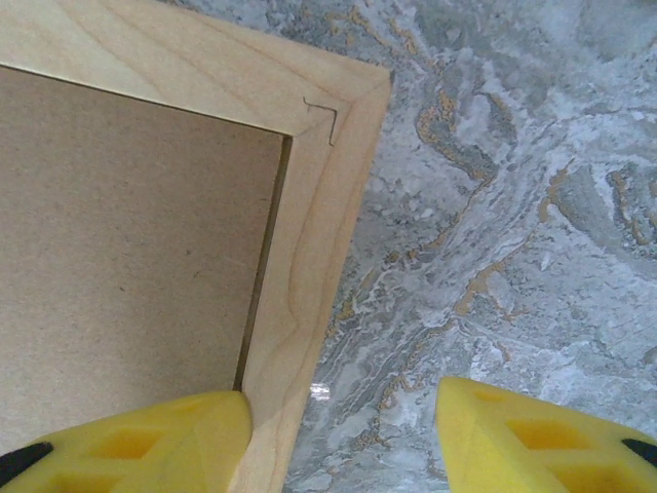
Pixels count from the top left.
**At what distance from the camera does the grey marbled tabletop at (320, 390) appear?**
11 centimeters

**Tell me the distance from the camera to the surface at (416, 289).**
10 centimeters

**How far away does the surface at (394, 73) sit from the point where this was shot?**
8 centimeters

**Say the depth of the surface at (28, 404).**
10 centimeters

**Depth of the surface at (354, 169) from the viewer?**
9 centimeters

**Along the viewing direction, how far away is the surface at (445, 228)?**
10 centimeters

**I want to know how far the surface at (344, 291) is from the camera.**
10 centimeters

